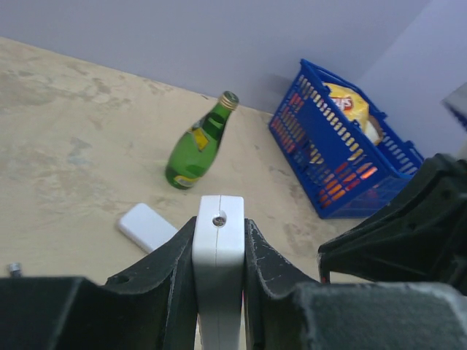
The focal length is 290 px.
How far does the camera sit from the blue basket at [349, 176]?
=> Maybe 0.614 m.
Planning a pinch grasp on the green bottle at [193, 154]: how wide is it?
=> Best guess: 0.055 m.
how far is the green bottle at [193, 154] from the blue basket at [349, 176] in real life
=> Straight line: 0.355 m.
